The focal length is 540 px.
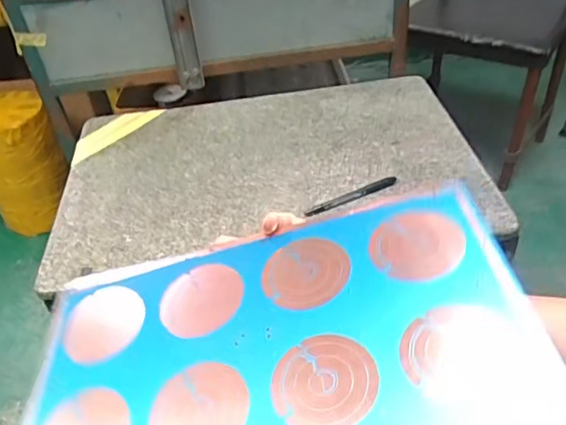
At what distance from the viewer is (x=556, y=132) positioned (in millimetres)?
1574

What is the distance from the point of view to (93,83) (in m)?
0.932

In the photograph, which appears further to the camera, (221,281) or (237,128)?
(237,128)

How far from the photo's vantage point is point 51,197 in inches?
56.77

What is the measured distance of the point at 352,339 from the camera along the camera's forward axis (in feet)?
1.120

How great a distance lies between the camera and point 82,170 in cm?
83.9

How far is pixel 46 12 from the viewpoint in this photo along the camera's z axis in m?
0.841

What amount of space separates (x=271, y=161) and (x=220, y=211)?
0.127 m

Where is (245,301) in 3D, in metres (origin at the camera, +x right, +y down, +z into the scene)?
(-0.026, 0.062, 0.379)

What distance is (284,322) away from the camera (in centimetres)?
36.2

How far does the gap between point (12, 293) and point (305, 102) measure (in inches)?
35.99

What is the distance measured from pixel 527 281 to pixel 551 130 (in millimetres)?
551

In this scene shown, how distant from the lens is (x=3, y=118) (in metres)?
1.339

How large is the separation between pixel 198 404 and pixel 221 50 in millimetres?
927

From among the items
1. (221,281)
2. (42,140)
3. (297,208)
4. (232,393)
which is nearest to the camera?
(232,393)

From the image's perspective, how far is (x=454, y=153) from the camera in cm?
79.1

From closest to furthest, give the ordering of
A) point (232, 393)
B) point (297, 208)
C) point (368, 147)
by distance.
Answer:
point (232, 393) → point (297, 208) → point (368, 147)

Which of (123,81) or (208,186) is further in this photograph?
(123,81)

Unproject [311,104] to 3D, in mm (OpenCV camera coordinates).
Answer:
(47, -181, 911)

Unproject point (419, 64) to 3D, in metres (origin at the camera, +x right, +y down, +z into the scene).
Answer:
(0.453, -0.493, 1.813)

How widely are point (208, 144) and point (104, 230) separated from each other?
0.226 m

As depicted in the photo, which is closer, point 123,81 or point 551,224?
point 123,81

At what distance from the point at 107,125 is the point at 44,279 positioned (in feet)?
1.121
